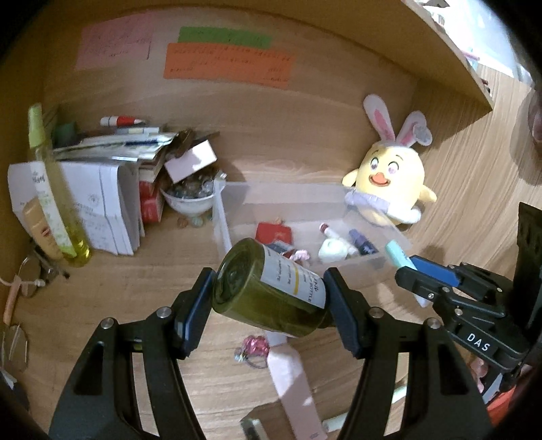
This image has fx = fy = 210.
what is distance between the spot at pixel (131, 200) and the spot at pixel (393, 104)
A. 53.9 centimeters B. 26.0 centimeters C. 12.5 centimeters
A.
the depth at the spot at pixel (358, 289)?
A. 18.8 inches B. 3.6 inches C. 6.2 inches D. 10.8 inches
D.
